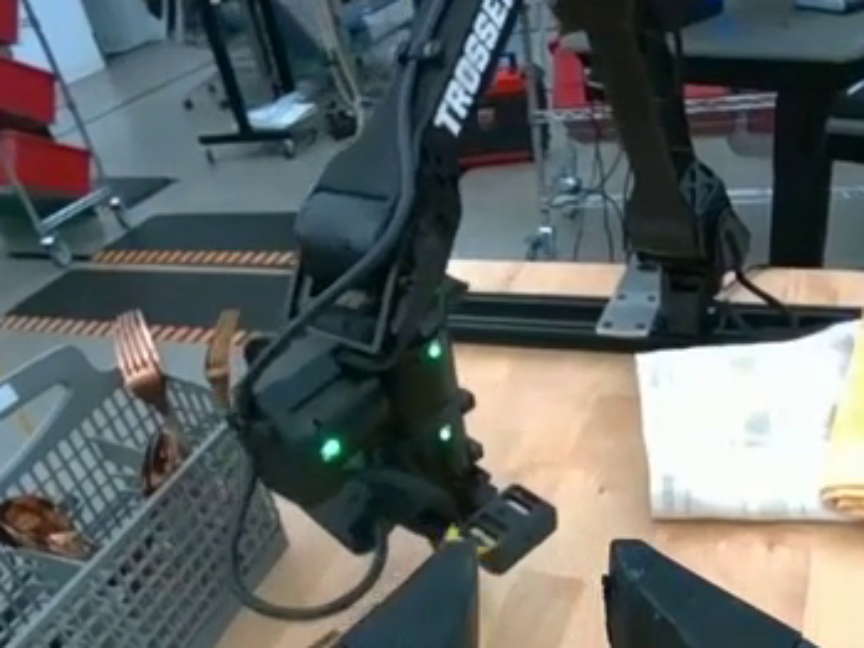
[request] What is the forward (approach-axis) distance from the jaw tips to the basket seen at 38,646? Report lengths in centimetres. No need to be exact.
[reply] 27
[request] How much left-right adjustment before the fingers are lined up with the basket seen at 38,646? Report lengths in centimetres. No need to be exact.
[reply] 24 left
[request] wrist view, how much up or down to line the jaws with the basket seen at 38,646? Report lengths in centimetres. No need to be exact.
[reply] 19 down
